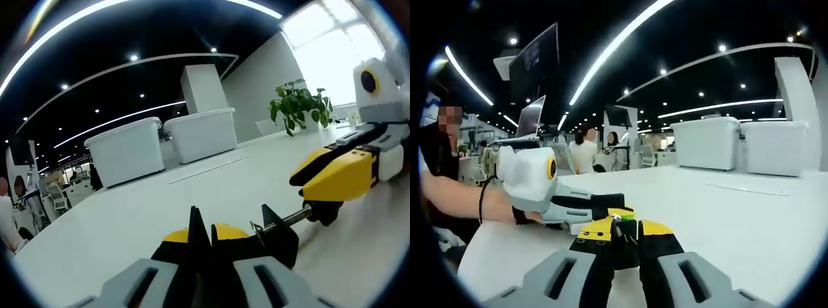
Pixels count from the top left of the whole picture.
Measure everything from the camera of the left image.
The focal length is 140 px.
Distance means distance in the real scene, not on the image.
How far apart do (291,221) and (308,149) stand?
361 mm

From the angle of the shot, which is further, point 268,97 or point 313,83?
point 268,97

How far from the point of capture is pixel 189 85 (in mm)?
2907

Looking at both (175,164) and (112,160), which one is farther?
(175,164)

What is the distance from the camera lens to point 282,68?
2169 millimetres

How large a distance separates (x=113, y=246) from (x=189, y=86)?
329.5 centimetres

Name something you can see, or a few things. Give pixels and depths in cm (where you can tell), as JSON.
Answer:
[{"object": "potted plant", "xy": [297, 104], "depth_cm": 60.0}, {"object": "threaded screw", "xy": [290, 219], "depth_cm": 7.4}, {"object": "black clamp fixture", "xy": [277, 230], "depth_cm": 6.9}, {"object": "black knob", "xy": [326, 212]}, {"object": "white desk", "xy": [121, 221], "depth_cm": 20.1}]

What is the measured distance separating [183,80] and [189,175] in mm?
3427

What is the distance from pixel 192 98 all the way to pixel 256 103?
158.8 centimetres

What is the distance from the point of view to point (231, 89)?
406.4cm

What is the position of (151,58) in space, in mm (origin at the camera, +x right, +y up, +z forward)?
(-1065, 1903, 2214)

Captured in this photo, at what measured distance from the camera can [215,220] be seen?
0.518 ft

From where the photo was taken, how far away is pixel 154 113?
4.795 m

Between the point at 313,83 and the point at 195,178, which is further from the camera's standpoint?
the point at 313,83

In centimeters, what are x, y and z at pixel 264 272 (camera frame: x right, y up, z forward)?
(2.7, -5.4, 4.4)

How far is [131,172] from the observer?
0.636 meters

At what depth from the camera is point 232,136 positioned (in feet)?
2.638

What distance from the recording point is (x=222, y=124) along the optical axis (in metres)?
0.768
